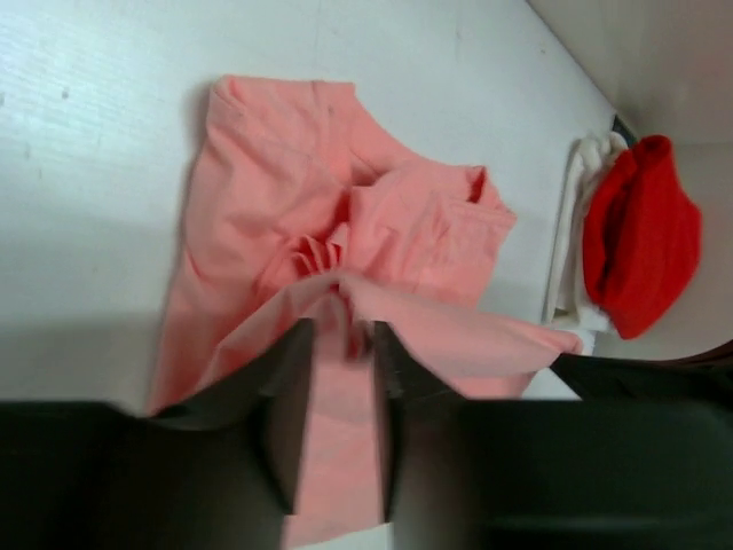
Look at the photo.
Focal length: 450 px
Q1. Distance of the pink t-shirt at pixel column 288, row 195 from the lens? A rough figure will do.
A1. approx. 23 centimetres

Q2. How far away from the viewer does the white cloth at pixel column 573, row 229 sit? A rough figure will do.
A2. approx. 50 centimetres

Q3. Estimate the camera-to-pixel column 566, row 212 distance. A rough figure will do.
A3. approx. 49 centimetres

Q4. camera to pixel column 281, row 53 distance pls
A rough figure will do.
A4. approx. 23 centimetres

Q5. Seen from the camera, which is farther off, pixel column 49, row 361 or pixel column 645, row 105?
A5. pixel column 645, row 105

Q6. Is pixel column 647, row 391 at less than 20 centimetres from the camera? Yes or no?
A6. no

